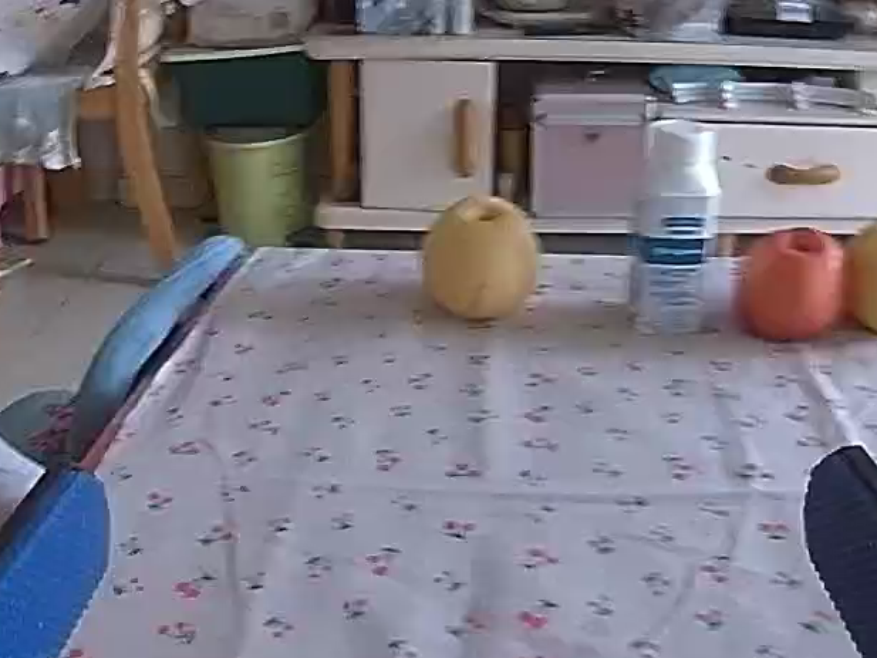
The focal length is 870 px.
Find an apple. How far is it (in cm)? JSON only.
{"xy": [792, 284], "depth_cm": 52.3}
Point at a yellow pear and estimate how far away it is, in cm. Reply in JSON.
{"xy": [479, 260], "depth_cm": 56.4}
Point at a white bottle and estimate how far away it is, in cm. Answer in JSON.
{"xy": [675, 239], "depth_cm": 53.8}
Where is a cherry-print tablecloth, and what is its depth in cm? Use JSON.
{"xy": [540, 502], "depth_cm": 41.4}
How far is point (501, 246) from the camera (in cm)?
56.6
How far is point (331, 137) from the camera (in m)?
1.73
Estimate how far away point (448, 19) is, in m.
1.53
